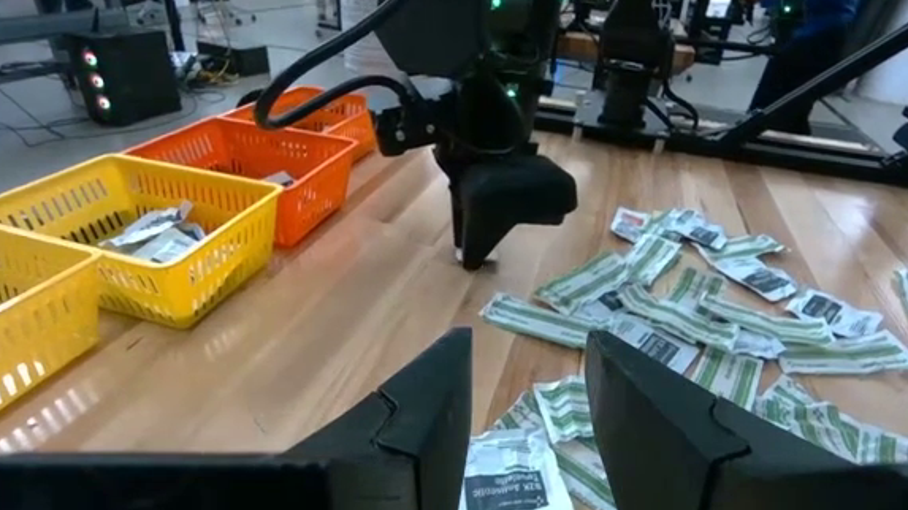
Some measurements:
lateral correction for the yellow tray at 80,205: left
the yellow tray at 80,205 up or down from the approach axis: down
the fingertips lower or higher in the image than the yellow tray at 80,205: lower
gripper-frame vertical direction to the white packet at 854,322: down
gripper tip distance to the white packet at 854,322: 36.7 centimeters
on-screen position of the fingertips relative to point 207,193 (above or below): below
